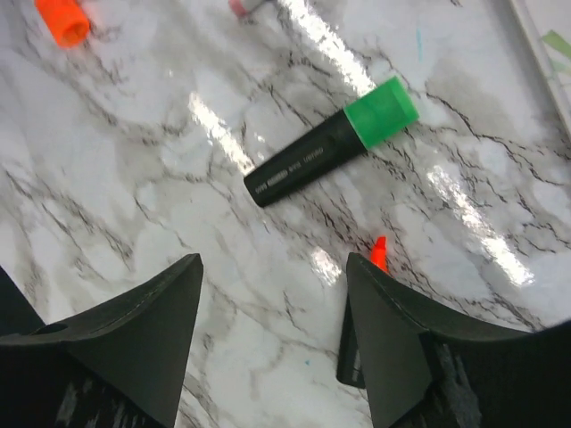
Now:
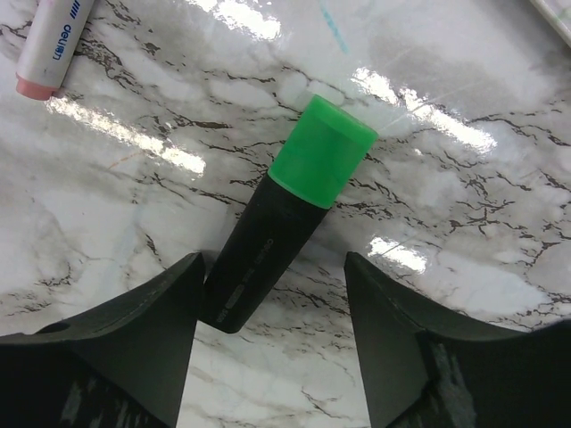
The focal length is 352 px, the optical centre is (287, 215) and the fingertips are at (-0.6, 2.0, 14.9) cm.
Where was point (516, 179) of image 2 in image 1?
[498, 190]
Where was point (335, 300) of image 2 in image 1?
[341, 225]
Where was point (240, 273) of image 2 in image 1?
[289, 163]
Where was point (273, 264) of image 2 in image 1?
[313, 171]
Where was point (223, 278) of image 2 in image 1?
[275, 164]
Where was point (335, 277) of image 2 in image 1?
[348, 208]
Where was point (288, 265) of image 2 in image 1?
[323, 176]
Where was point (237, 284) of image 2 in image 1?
[283, 169]
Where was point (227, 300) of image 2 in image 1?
[270, 178]
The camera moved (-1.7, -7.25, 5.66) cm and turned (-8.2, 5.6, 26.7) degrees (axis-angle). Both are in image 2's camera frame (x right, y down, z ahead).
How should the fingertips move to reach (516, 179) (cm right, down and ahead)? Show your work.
In image 1: (498, 190)
Lens distortion: small
Corrected for the turn = (498, 190) rotated by (8.2, -5.6, -26.7) degrees = (418, 58)
Parallax in y = 58 - 179 = -121 px
Pixels from centre = 58 - 215 = -157 px
Depth = (focal length * move down - pixels from centre * move ahead) / parallax = (352 * (-7.25) - (-157) * 5.66) / (-121) = (-2552 - (-888.62)) / (-121) = -1663.38 / (-121) = 13.7 cm
Right of the camera = (x - centre x) * depth / focal length = (516 - 287) * 13.7 / 352 = 8.9 cm
Down from the camera = (y - centre y) * depth / focal length = (179 - 215) * 13.7 / 352 = -1.4 cm
Offset = (right, down, depth) - fingertips = (8.9, -1.4, 13.7) - (-0.6, 2.0, 14.9) = (9.5, -3.4, -1.2) cm
Is that point where the fingertips would close? no
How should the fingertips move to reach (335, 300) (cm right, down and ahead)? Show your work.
In image 1: (341, 225)
Lens distortion: small
Corrected for the turn = (341, 225) rotated by (8.2, -5.6, -26.7) degrees = (295, 159)
Parallax in y = 159 - 300 = -141 px
Pixels from centre = 159 - 215 = -56 px
Depth = (focal length * move down - pixels from centre * move ahead) / parallax = (352 * (-7.25) - (-56) * 5.66) / (-141) = (-2552 - (-316.96)) / (-141) = -2235.04 / (-141) = 15.9 cm
Right of the camera = (x - centre x) * depth / focal length = (335 - 287) * 15.9 / 352 = 2.2 cm
Down from the camera = (y - centre y) * depth / focal length = (300 - 215) * 15.9 / 352 = 3.8 cm
Offset = (right, down, depth) - fingertips = (2.2, 3.8, 15.9) - (-0.6, 2.0, 14.9) = (2.8, 1.8, 1.0) cm
Is that point where the fingertips would close? no
